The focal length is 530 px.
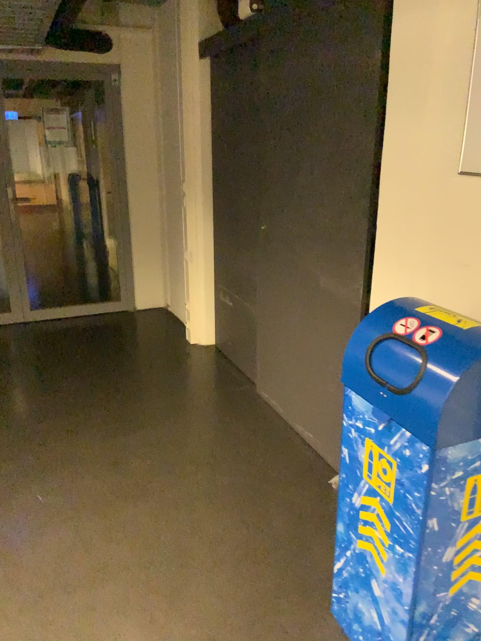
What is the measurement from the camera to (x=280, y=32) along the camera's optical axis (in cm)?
253

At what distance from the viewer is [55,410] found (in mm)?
3145

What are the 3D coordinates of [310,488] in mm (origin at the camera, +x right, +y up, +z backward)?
(324, -797, -2428)

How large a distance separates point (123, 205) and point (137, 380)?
1.88m

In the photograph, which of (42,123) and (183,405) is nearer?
(183,405)

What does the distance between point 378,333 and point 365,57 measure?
1143mm

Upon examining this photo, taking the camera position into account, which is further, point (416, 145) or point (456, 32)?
point (416, 145)

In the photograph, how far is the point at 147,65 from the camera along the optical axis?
14.5 ft

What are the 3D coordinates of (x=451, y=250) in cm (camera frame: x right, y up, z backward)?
(65, 19, -165)

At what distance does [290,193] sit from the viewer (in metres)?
2.64

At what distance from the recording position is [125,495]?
238cm

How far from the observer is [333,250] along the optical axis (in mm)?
2342

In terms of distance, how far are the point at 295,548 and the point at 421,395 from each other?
1120 mm

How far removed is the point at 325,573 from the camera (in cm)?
195

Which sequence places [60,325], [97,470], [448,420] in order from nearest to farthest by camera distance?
[448,420] < [97,470] < [60,325]

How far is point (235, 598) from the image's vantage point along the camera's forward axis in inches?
72.6

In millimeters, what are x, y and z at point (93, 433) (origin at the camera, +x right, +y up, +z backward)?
(-797, -650, -2893)

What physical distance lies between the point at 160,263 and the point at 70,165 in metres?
1.12

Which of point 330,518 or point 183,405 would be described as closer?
point 330,518

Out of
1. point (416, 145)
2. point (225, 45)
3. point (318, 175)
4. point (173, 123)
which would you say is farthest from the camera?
point (173, 123)

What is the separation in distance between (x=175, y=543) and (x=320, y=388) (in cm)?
97

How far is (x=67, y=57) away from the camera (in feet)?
13.5

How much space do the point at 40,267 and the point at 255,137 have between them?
8.40 ft
